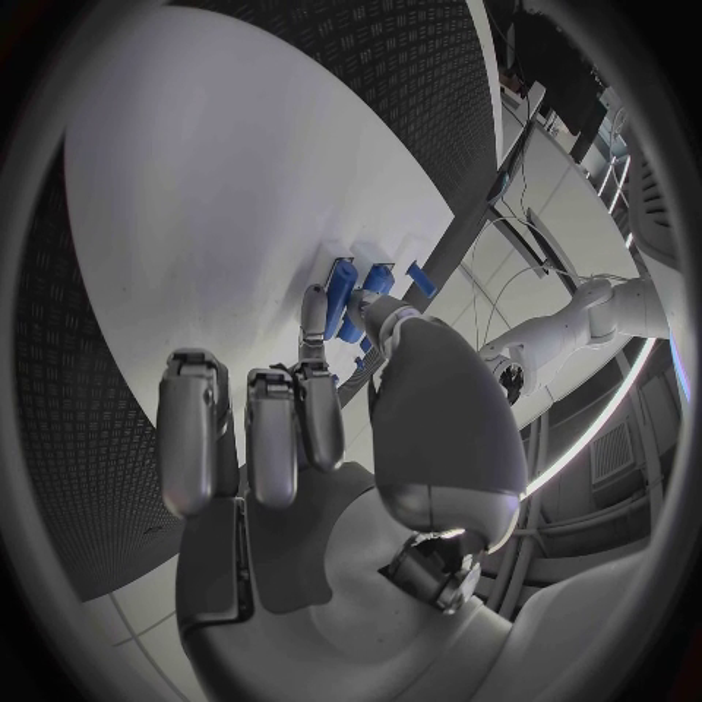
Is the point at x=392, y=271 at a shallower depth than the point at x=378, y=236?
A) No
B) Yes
A
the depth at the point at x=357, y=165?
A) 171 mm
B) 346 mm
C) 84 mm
C
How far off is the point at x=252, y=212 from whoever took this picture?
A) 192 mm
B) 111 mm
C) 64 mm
C
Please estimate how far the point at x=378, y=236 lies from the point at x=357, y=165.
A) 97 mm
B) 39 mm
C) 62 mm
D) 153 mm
C
